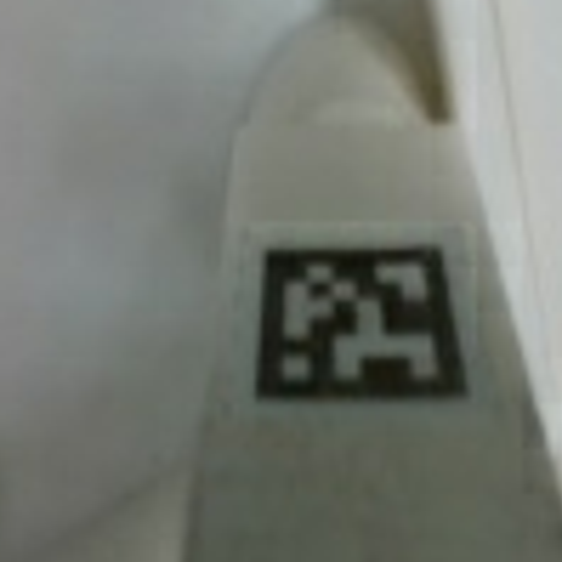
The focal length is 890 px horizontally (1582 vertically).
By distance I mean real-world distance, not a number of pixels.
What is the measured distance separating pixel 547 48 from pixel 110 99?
0.07 meters

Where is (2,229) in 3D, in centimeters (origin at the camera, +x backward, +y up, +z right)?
(-15.4, 0.5, -4.7)

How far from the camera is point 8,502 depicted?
16.5 centimetres

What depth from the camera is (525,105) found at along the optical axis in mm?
123

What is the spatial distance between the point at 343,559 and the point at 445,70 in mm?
66

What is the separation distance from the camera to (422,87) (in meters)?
0.14

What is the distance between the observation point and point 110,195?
153 millimetres

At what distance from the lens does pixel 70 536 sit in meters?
0.17

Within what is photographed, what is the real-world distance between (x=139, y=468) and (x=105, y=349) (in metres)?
0.01

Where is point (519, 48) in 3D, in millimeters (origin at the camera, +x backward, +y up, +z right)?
(-121, 18, 32)

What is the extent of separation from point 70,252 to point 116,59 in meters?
0.02

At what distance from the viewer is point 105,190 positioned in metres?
0.15

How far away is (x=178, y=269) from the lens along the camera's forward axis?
6.15 inches

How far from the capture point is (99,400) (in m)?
0.16

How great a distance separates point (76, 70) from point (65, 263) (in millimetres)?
20

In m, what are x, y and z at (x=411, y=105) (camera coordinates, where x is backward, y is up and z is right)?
(-0.132, 0.015, 0.019)

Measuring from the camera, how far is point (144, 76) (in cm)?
14.8
